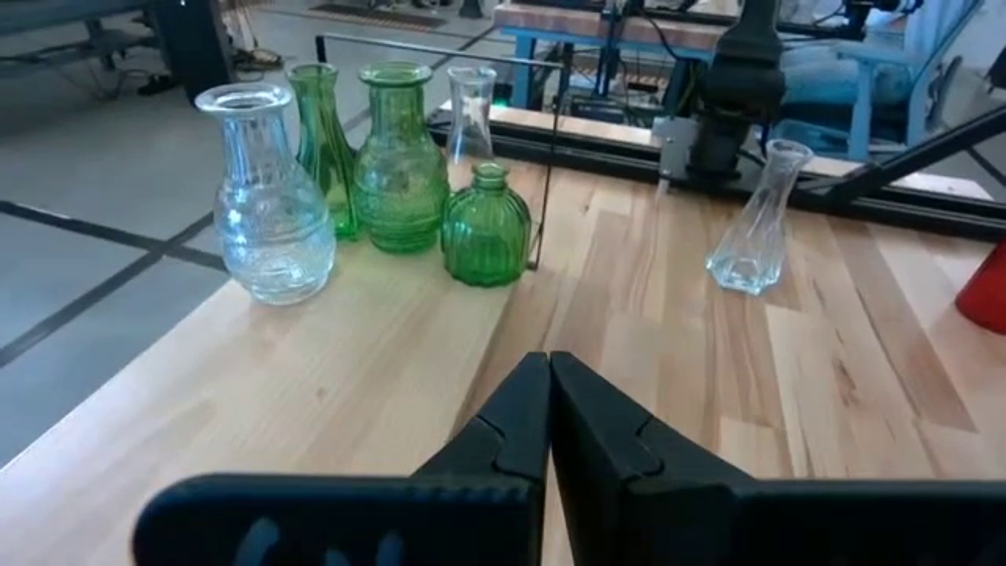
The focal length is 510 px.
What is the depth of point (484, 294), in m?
0.373
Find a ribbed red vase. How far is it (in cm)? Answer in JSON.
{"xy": [980, 301], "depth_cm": 45.0}
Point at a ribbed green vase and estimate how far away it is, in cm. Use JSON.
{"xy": [326, 158], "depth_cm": 38.2}
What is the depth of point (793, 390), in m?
0.378
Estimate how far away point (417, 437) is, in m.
0.274
